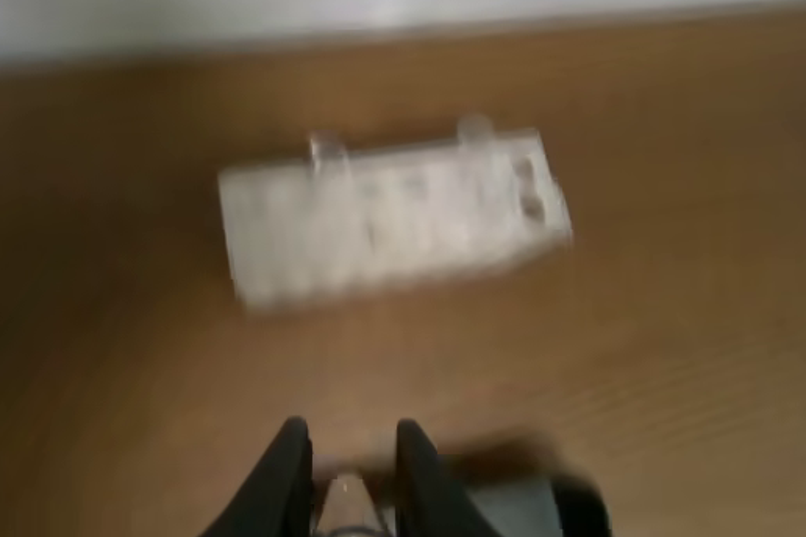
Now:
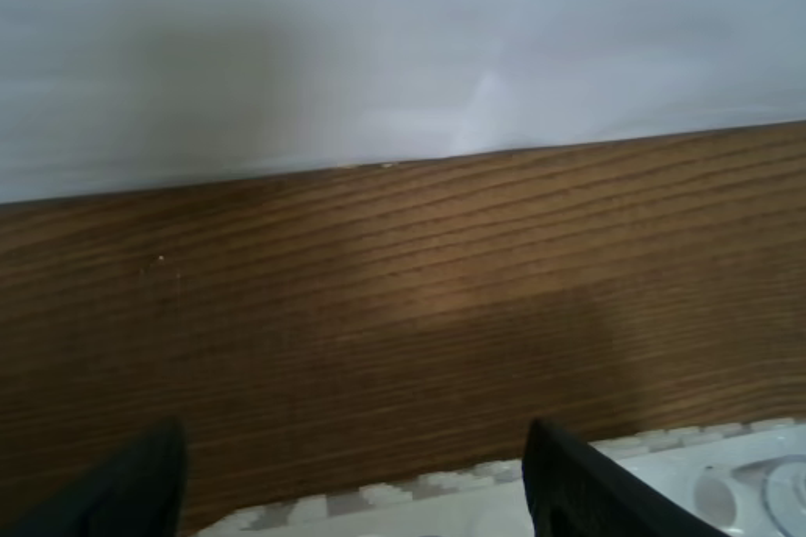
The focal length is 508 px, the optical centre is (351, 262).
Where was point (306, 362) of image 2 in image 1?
[279, 156]
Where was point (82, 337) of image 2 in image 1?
[135, 139]
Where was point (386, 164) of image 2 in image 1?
[328, 36]
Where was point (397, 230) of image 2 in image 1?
[337, 77]
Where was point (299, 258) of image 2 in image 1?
[273, 93]
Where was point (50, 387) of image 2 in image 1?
[119, 167]
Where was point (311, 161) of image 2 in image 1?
[280, 29]
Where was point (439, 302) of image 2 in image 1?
[363, 123]
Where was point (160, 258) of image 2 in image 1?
[181, 91]
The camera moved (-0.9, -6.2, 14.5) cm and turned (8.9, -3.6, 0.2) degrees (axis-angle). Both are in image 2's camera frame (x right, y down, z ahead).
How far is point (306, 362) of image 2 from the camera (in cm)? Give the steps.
In image 1: (279, 156)
Lens distortion: small
With the camera's turn undone = (279, 156) rotated by (-8.9, 3.6, -0.2) degrees = (312, 237)
Disparity in y = 237 − 362 = -125 px
Pixels from centre = 237 − 262 = -25 px
Depth = (focal length × move down − pixels from centre × move ahead) / disparity = (508 × (-6.2) − (-25) × 14.5) / (-125) = (-3149.6 − (-362.5)) / (-125) = -2787.1 / (-125) = 22.3 cm
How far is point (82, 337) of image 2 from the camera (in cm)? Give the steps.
In image 1: (135, 139)
Lens distortion: small
With the camera's turn undone = (135, 139) rotated by (-8.9, 3.6, -0.2) degrees = (176, 223)
Disparity in y = 223 − 337 = -114 px
Pixels from centre = 223 − 262 = -39 px
Depth = (focal length × move down − pixels from centre × move ahead) / disparity = (508 × (-6.2) − (-39) × 14.5) / (-114) = (-3149.6 − (-565.5)) / (-114) = -2584.1 / (-114) = 22.7 cm
